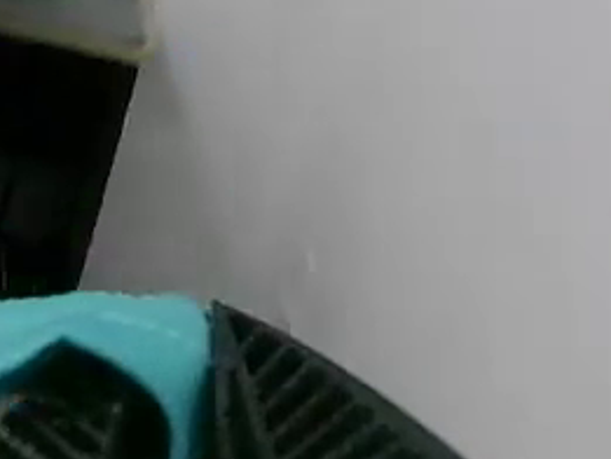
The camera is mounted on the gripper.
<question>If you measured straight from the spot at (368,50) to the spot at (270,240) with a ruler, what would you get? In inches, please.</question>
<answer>around 13.3 in</answer>
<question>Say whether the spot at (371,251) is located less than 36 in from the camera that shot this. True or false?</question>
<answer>false</answer>
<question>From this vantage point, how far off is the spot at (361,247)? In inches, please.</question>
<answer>around 46.5 in</answer>
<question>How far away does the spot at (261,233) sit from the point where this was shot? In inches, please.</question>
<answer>around 57.7 in</answer>
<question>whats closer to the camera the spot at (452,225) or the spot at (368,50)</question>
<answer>the spot at (452,225)</answer>
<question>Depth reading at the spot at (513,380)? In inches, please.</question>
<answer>around 34.4 in</answer>
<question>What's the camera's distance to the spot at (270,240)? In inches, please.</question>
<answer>around 56.8 in</answer>
